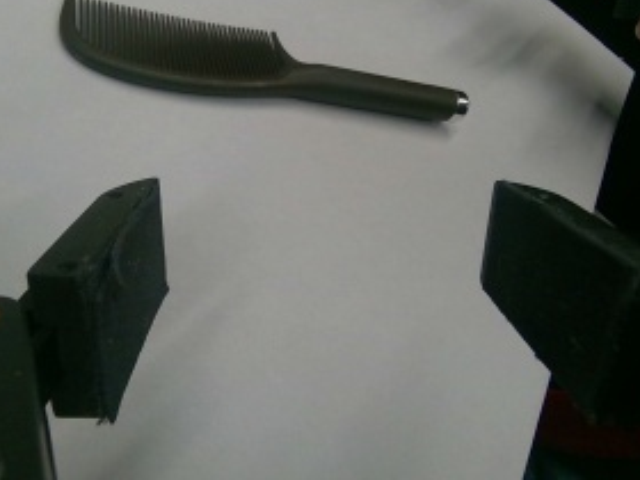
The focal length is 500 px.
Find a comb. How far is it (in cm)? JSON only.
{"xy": [158, 51], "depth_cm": 22.6}
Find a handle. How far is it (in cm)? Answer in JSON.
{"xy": [316, 83], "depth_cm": 25.2}
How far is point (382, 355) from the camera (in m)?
0.193
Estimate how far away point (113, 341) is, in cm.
7.4
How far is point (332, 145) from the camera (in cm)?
24.9
